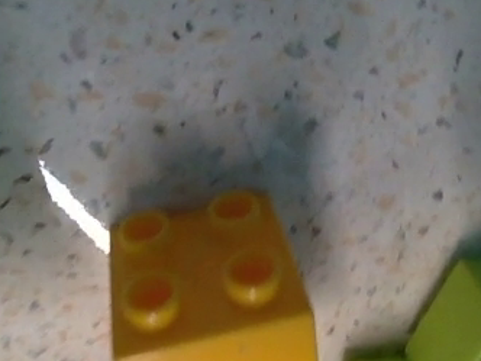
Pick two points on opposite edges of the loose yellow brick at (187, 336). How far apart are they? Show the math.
Physical span ≈ 3.1 cm
Opposite edges: (113, 357), (309, 304)
Span in the image = √((309 - 113)² + (357 - 304)²) = 203 px
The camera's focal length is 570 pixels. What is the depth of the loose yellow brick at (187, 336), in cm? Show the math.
Distance from the camera = focal length · physical span / span in the image = 570 · 3.1 / 203 = 8.7 cm
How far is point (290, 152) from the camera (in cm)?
10.4
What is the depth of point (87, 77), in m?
0.088
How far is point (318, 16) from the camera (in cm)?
8.8
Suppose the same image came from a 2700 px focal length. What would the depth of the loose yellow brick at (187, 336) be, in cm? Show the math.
Distance from the camera = focal length · physical span / span in the image = 2700 · 3.1 / 203 = 41.2 cm
